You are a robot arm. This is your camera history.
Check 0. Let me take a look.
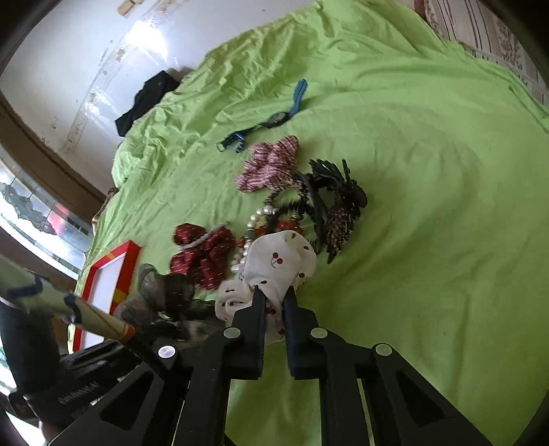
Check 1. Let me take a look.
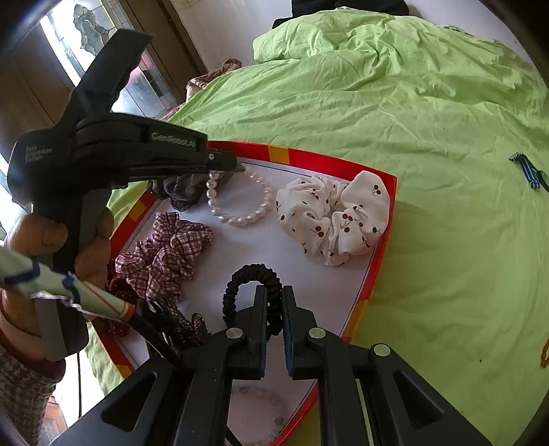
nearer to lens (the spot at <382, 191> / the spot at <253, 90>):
the spot at <382, 191>
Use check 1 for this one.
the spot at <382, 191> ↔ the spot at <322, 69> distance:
34.1 centimeters
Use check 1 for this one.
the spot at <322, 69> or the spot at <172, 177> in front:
the spot at <172, 177>
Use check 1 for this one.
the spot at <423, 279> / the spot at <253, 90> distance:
44.5 centimeters
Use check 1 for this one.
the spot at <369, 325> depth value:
12.9 centimeters
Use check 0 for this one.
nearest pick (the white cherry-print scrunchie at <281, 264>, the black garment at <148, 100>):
the white cherry-print scrunchie
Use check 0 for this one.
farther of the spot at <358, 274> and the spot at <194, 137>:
the spot at <194, 137>
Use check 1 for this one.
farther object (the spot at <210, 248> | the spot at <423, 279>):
the spot at <210, 248>
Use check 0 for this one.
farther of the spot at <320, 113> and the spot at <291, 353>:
the spot at <320, 113>
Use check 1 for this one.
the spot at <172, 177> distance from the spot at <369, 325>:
22.6 centimeters
